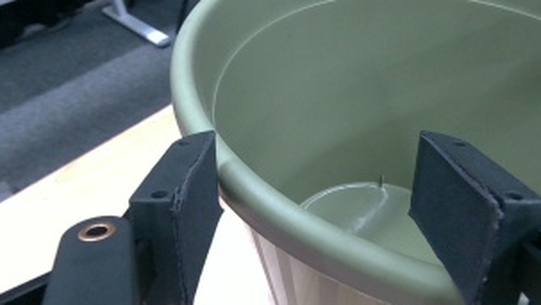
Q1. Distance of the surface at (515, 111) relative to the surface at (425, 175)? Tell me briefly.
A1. It comes to 17.0 centimetres.

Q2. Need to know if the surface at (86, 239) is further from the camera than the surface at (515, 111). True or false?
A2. False.

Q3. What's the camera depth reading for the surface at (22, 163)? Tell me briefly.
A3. It's roughly 130.4 centimetres from the lens.

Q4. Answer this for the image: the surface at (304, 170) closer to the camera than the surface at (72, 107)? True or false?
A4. True.

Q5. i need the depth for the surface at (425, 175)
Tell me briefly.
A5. Depth: 9.8 centimetres.

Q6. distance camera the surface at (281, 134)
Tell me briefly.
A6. Its depth is about 24.4 centimetres.

